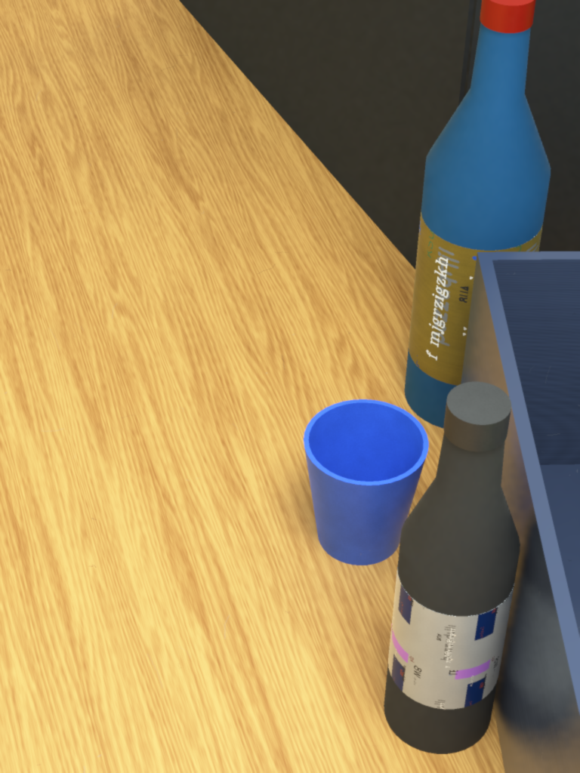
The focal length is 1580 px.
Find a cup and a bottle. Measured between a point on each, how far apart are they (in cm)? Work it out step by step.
Cup: pixel (364, 455), depth ≈ 97.8 cm
Bottle: pixel (455, 583), depth ≈ 77.1 cm
Offset across the image ≈ 6.4 cm
Depth offset = 97.8 − 77.1 = 20.7 cm
Total distance = √(offset across the image² + depth offset²) = √(6.4² + 20.7²) = 21.7 cm
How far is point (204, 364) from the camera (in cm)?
110.3
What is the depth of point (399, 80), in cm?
112.9
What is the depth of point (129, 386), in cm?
108.4
